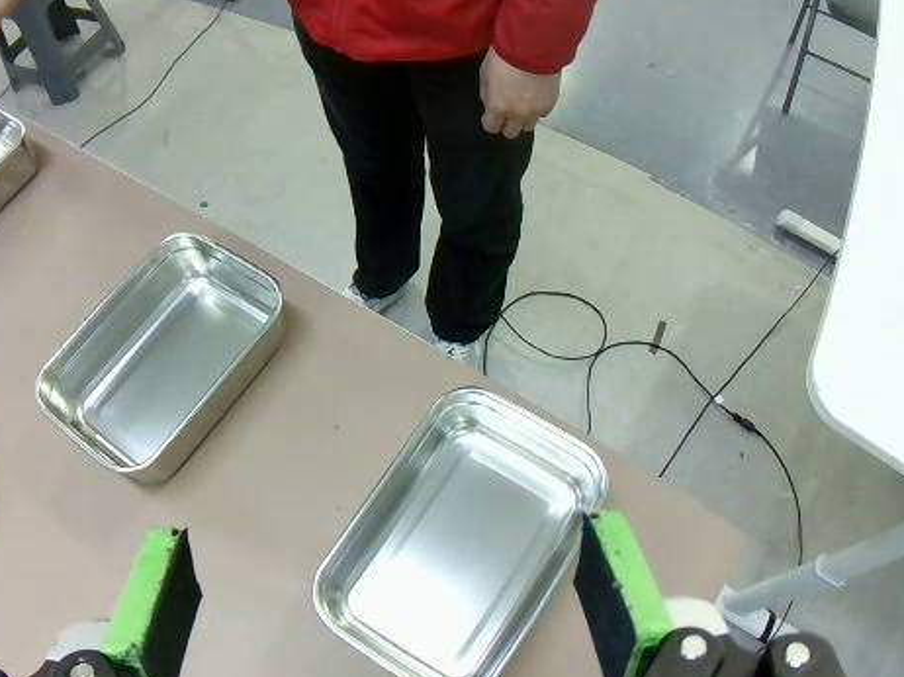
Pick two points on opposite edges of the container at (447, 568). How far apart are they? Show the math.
Physical size ~ 13.3 cm
Edge pixels: (377, 484), (547, 597)
Apparent size = sqrt((547 - 377)**2 + (597 - 484)**2) = 204 px
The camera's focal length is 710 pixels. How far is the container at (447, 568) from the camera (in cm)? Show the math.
Distance = focal length * physical size / apparent size = 710 * 13.3 / 204 = 46.3 cm
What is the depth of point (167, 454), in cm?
48.4
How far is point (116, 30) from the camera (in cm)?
232.0
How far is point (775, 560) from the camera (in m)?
1.23
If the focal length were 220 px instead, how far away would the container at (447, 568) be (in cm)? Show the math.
Distance = focal length * physical size / apparent size = 220 * 13.3 / 204 = 14.3 cm
